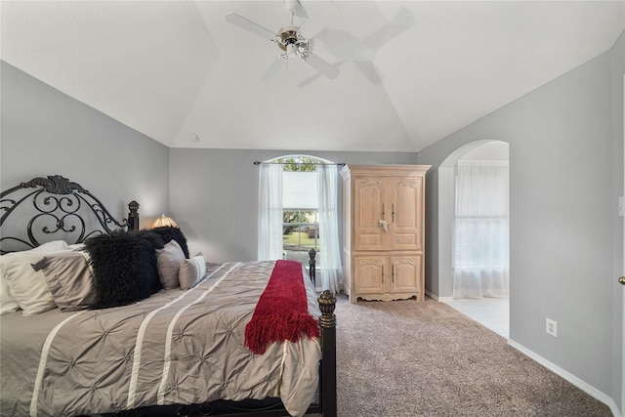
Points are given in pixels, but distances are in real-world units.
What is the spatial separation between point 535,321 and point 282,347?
2.40 m

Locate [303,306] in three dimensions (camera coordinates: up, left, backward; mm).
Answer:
(-633, 60, -1604)

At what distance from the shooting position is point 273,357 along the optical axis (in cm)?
136

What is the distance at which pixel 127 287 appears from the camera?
1.63 metres

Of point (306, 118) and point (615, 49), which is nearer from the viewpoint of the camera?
point (615, 49)

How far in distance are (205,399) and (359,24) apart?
3072 mm

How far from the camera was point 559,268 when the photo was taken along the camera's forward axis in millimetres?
2061

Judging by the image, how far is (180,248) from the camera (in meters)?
2.43

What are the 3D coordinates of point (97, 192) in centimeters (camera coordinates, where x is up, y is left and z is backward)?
(16, 221, -254)

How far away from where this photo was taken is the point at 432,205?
12.9 ft

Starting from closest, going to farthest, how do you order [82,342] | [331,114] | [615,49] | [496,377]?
[82,342] < [615,49] < [496,377] < [331,114]

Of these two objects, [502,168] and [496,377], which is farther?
[502,168]

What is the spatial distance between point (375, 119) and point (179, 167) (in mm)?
3167

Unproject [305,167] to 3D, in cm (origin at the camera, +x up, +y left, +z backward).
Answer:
(71, 13, -426)

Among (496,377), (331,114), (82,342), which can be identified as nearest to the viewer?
(82,342)

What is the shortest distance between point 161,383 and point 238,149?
11.1 ft

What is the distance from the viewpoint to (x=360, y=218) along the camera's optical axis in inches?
144

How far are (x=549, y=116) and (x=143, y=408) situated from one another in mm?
3631

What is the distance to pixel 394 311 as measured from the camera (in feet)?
11.0

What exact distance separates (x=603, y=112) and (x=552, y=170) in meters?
0.51

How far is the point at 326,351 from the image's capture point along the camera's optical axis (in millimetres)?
1391

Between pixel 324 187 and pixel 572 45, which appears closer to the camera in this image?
pixel 572 45

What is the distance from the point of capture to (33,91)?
1918 mm
